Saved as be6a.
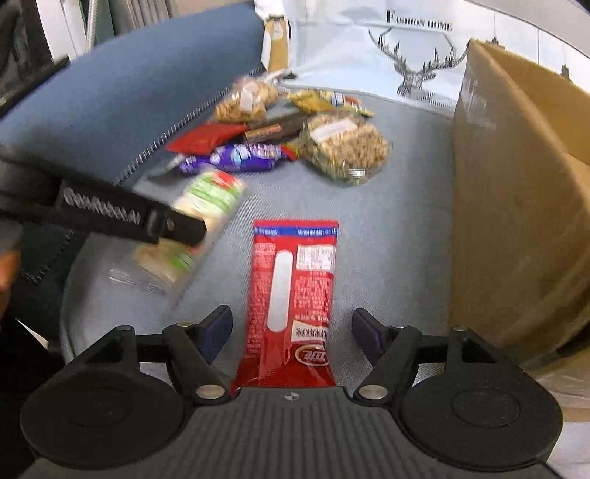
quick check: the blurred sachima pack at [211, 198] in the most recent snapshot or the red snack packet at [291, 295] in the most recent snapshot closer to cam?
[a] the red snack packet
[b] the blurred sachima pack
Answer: a
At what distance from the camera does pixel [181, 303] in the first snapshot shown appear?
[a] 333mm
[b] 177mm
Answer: b
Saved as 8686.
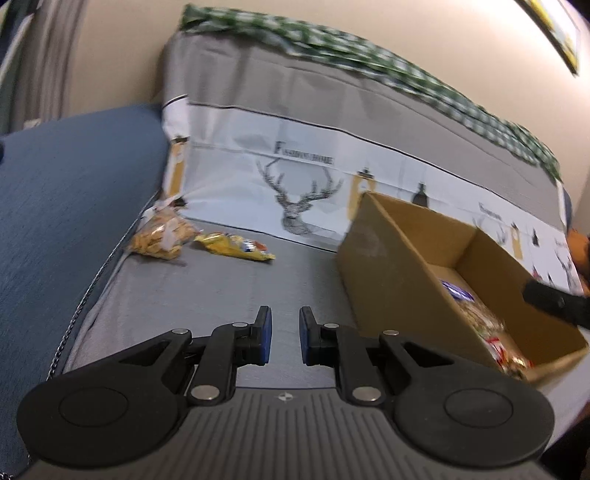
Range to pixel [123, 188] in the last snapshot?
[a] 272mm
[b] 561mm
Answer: a
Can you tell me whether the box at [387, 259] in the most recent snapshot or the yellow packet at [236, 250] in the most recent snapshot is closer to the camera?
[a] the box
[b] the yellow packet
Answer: a
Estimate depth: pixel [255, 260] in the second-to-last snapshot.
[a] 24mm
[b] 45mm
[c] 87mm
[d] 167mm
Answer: d
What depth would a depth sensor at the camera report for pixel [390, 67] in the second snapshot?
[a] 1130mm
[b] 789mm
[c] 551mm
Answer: c
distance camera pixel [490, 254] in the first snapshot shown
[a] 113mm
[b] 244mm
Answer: a
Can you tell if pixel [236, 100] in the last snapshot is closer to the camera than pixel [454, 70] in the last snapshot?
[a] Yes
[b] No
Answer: a
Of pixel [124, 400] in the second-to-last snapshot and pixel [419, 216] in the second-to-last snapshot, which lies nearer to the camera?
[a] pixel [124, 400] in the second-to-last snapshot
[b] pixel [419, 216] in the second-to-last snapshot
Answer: a
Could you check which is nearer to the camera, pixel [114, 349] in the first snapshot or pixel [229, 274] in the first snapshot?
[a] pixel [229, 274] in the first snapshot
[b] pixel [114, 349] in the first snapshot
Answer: b
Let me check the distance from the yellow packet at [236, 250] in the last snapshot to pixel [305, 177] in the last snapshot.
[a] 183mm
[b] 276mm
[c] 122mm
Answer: b
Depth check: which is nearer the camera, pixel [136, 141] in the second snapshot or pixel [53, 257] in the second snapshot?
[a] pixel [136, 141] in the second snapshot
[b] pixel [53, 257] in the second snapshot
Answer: b
